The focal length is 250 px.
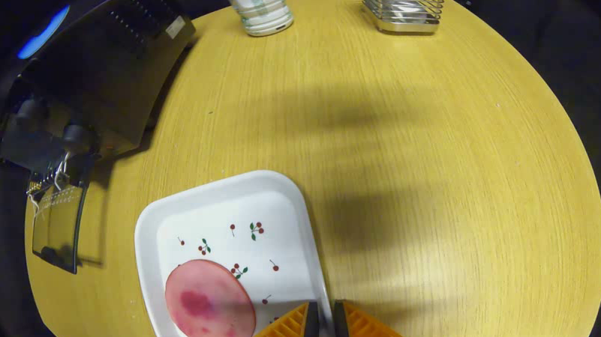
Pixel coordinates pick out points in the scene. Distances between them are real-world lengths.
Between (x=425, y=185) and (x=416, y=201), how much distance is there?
0.053 feet

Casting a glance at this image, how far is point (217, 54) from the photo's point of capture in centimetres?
28.9

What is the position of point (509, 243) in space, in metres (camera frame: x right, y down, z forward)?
(0.158, 0.058, 0.128)

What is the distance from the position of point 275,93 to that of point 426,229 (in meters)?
0.190

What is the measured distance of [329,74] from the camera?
225 mm

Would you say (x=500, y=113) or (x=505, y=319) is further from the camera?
(x=500, y=113)

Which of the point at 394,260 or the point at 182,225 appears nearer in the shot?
the point at 394,260

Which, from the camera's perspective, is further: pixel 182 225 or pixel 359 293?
pixel 182 225

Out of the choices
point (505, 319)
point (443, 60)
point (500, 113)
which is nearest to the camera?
point (505, 319)

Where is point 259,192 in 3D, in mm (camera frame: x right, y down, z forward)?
(-32, 20, 189)

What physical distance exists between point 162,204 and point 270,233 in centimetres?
11.1

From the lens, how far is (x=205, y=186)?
0.640 ft

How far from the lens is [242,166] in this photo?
0.669 feet

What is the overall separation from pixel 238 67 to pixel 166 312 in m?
0.303

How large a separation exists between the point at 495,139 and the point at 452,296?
0.504 feet

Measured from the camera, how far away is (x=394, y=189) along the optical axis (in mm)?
167

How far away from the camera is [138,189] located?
0.229m

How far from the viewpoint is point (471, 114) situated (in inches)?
6.97

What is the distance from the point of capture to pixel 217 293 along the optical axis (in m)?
0.164

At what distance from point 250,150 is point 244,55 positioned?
16.2cm

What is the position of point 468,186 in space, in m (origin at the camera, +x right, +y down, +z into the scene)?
(0.126, 0.011, 0.154)

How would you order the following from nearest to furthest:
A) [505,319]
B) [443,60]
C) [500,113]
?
[505,319] → [500,113] → [443,60]

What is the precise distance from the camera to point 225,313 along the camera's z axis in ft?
0.511
